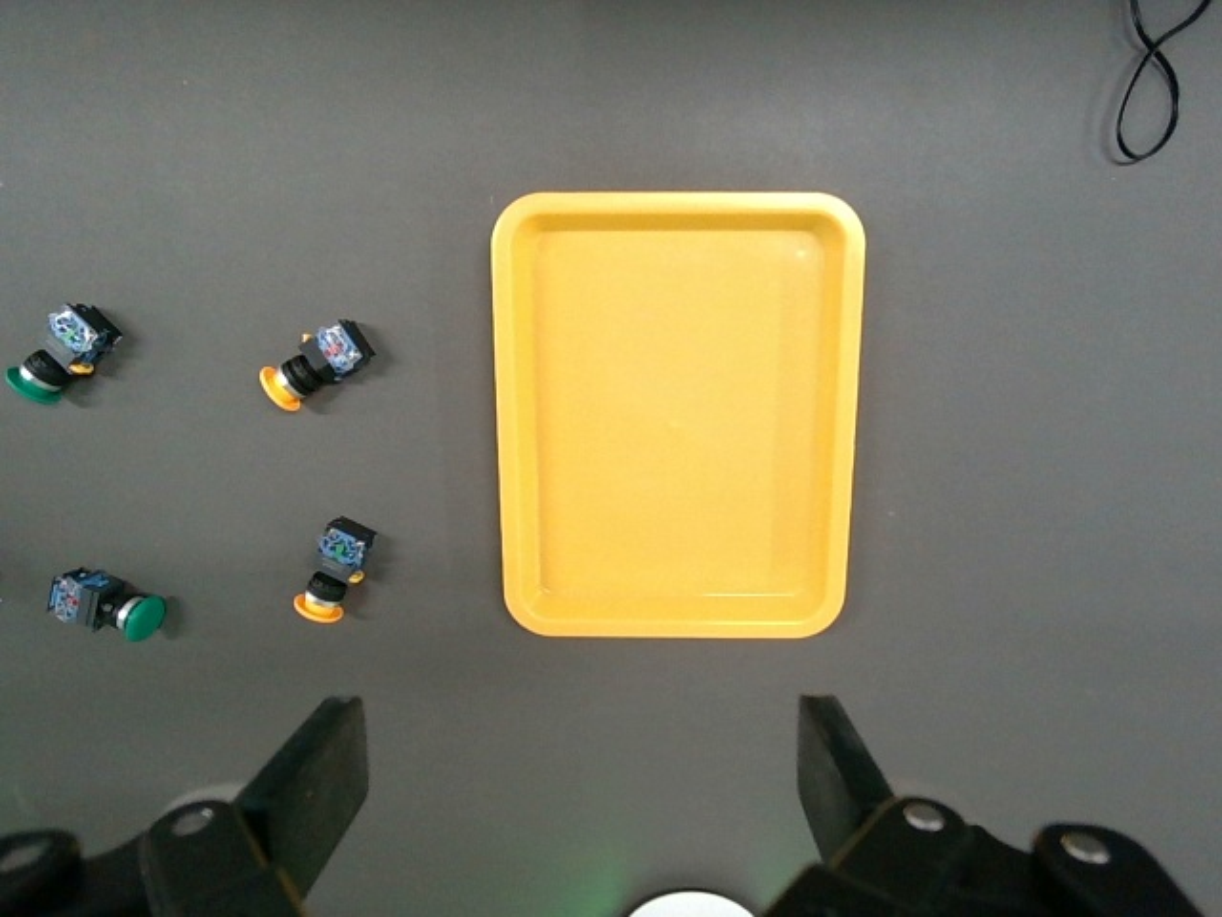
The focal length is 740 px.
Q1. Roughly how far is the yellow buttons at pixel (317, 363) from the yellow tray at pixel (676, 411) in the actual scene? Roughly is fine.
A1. 27 centimeters

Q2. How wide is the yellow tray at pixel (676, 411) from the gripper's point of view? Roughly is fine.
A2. 27 centimeters

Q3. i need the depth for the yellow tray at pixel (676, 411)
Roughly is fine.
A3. 57 centimeters

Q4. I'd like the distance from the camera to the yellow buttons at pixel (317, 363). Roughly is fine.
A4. 55 centimeters

